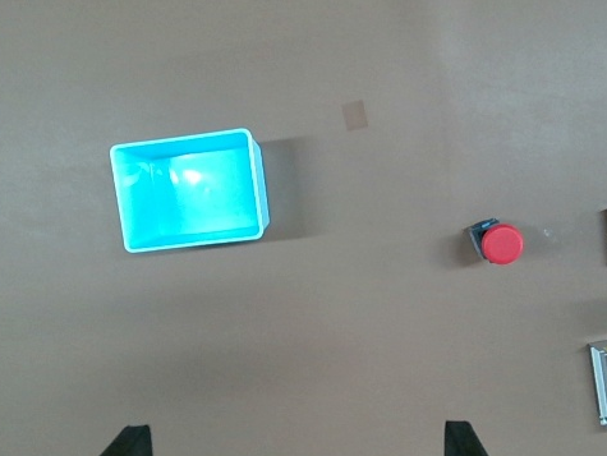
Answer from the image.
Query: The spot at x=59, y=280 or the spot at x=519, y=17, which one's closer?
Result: the spot at x=519, y=17
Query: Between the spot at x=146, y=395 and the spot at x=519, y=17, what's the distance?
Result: 23.4 in
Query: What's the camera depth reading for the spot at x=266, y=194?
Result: 21.8 in
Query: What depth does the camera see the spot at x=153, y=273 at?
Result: 22.9 in
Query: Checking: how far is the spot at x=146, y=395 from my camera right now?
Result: 23.3 in
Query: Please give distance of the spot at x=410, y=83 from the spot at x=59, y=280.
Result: 18.2 in
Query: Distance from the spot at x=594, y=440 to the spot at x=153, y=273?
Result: 21.2 in
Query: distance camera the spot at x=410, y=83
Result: 20.9 in
